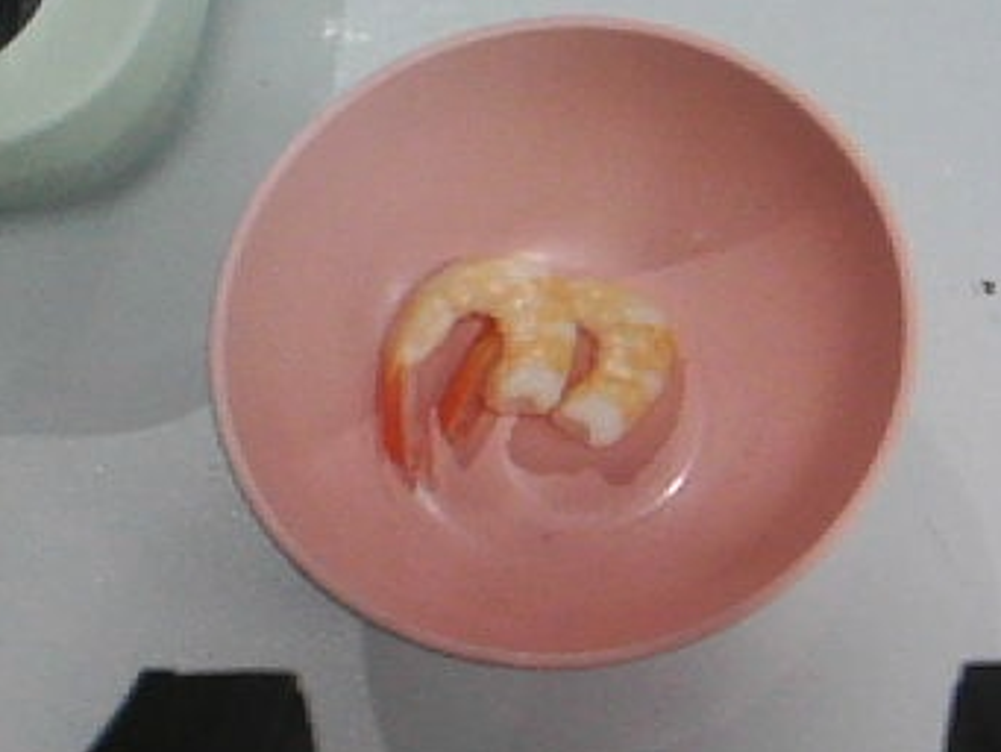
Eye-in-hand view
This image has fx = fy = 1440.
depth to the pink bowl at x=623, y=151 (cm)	31.8
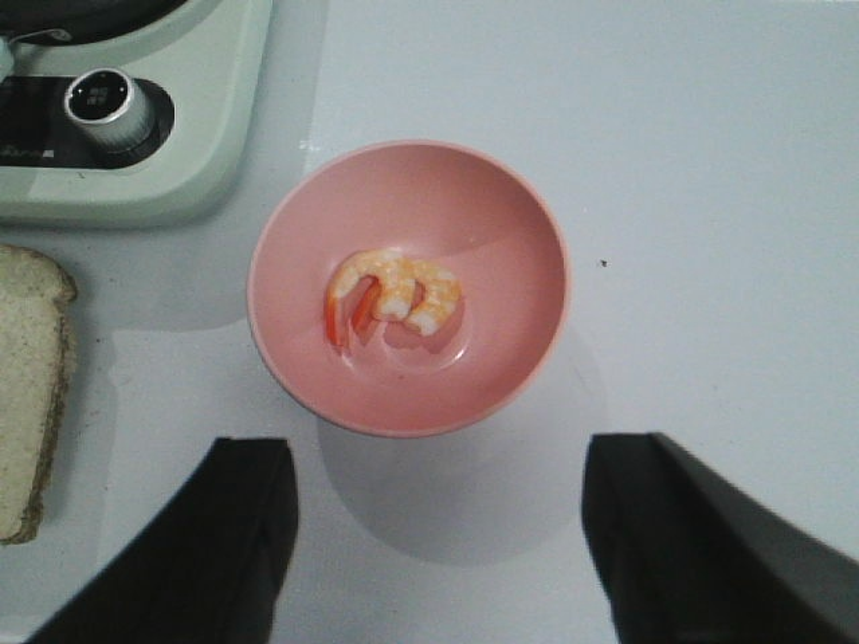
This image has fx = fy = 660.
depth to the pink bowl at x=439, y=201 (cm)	31.8
